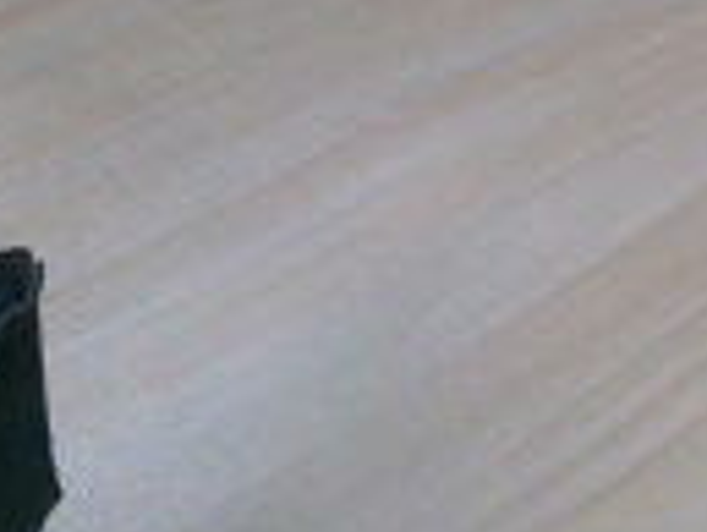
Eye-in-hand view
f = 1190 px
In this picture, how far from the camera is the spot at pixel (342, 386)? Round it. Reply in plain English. In camera coordinates, the spot at pixel (342, 386) has a depth of 6 inches.
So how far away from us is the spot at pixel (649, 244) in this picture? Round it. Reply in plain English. The spot at pixel (649, 244) lies at roughly 7 inches from the camera.
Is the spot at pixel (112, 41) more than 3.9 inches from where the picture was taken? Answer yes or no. Yes.
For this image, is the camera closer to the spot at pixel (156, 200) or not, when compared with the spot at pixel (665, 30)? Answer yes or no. Yes.
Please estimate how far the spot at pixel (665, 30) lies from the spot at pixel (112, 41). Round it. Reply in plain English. The distance from the spot at pixel (665, 30) to the spot at pixel (112, 41) is 4 inches.
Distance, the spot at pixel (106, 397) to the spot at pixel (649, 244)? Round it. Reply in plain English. The real-world distance between the spot at pixel (106, 397) and the spot at pixel (649, 244) is approximately 3 inches.
